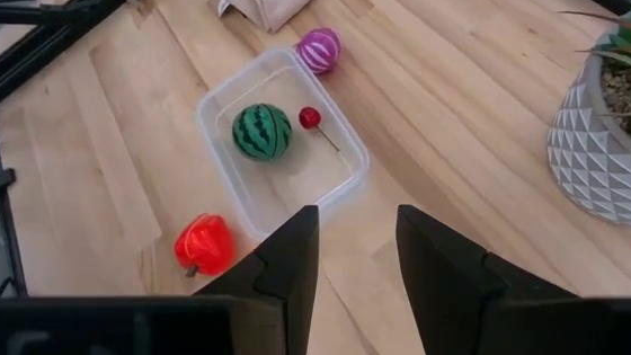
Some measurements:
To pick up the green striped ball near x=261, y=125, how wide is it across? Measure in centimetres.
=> 5.9cm
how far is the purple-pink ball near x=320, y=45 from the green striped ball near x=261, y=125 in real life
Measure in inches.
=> 4.5in
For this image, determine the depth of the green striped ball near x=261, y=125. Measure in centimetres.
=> 36.5cm
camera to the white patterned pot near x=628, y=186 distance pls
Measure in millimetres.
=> 234mm
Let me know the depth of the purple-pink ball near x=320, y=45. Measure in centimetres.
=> 40.2cm
